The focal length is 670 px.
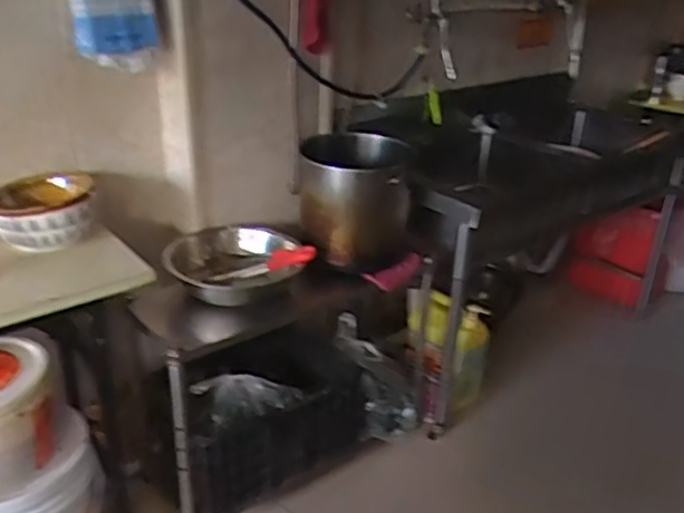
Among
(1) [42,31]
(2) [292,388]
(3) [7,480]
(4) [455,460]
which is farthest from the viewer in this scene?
(4) [455,460]

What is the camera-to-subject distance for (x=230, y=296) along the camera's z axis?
5.119ft

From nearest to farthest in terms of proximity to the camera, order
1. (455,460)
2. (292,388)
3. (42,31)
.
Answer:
(42,31) → (292,388) → (455,460)

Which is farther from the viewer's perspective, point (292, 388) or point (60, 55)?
point (292, 388)

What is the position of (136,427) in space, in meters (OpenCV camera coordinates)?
(-0.541, 0.451, 1.752)

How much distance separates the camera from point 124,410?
5.626 ft

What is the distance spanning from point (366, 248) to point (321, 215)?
14.5cm

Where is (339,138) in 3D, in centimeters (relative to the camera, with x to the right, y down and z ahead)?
(-0.6, -30.5, 173.6)

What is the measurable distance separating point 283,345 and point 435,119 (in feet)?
2.857

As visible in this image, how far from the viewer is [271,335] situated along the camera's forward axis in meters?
1.757

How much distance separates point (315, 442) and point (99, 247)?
2.411 feet

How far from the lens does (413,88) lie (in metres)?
2.106

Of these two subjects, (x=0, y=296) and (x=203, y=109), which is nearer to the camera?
(x=0, y=296)

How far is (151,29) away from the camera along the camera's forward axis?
1.457 meters

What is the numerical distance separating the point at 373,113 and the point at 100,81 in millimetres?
744

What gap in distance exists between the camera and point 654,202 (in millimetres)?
2577

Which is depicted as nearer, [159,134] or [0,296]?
[0,296]

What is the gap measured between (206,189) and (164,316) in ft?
1.514

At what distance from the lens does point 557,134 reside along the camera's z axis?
2.562 meters

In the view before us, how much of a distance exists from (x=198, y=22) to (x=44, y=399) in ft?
2.926

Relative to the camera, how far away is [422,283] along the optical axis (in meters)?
2.265

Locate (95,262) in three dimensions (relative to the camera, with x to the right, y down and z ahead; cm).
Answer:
(-53.4, 1.3, 143.7)

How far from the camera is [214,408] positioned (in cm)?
170.6
